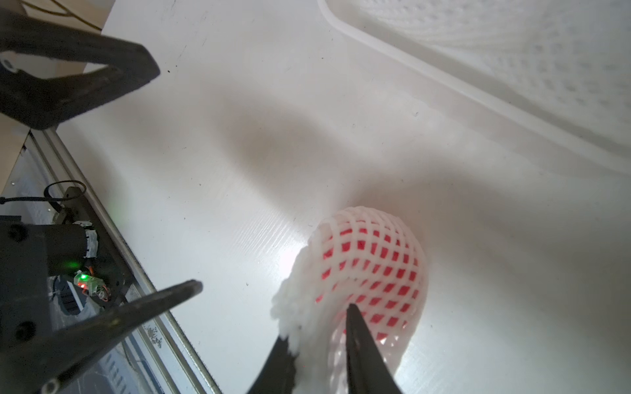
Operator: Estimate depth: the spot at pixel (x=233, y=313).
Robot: Its depth is about 23.4 cm.
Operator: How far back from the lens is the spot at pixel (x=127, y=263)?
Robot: Somewhere near 30.5 cm.
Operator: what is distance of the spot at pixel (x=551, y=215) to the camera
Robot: That's 14.8 cm.
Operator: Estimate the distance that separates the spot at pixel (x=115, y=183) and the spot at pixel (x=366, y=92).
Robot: 38.0 cm or so.
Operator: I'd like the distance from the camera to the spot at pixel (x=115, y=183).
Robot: Looks like 33.0 cm.
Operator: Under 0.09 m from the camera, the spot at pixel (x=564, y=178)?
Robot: no
